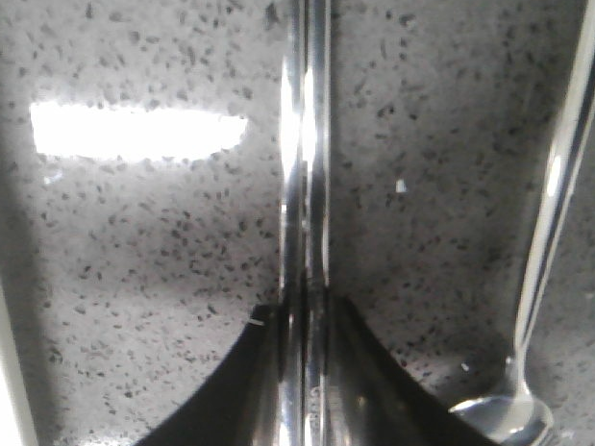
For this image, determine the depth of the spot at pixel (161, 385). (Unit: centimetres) ~13.6 cm
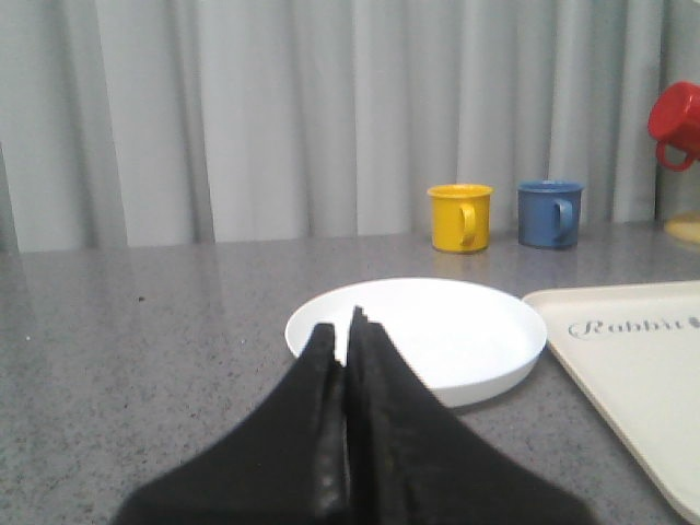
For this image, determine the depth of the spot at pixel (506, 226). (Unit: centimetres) ~73.8 cm
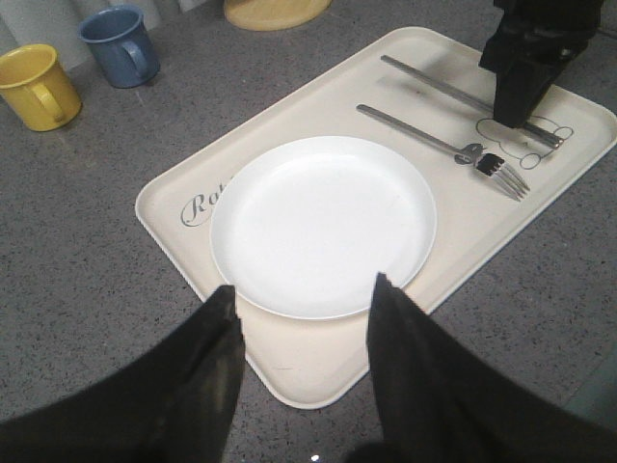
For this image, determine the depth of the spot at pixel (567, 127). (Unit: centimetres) ~43.1 cm
